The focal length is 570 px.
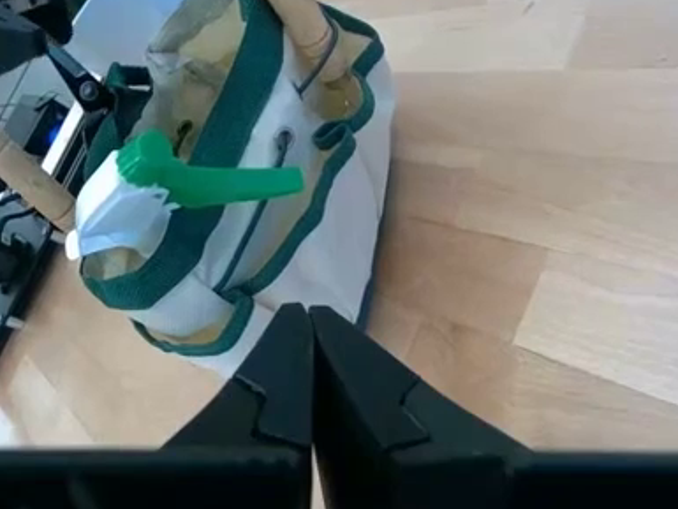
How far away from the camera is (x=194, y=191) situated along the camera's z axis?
20.1cm

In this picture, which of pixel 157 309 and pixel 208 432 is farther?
pixel 157 309

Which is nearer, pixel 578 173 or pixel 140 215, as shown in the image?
pixel 140 215

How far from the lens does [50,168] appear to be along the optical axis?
2.252ft

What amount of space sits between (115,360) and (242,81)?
1.014 ft

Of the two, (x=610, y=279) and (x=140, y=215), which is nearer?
(x=140, y=215)

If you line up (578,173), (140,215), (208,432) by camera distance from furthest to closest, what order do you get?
1. (578,173)
2. (140,215)
3. (208,432)

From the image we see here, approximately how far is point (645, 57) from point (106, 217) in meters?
0.249

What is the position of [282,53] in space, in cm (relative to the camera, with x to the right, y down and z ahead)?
(-2.4, -8.6, 24.0)

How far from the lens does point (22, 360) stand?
0.560m

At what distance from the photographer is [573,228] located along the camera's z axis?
26.9cm

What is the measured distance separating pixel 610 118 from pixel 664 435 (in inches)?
5.46

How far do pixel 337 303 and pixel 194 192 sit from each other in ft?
0.334

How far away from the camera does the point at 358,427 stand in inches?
2.80

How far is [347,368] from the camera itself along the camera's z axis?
0.262ft

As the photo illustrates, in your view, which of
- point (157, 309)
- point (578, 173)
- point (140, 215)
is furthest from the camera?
point (578, 173)

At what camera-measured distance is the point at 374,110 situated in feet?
0.859

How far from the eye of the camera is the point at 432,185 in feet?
1.064

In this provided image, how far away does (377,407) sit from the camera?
2.74 inches

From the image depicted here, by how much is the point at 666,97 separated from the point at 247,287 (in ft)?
0.654

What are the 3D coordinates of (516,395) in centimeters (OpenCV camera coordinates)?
(7.3, 5.9, 25.5)

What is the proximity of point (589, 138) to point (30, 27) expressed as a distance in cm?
26.3

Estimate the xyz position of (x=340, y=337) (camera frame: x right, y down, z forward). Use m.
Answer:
(0.000, 0.013, 0.091)
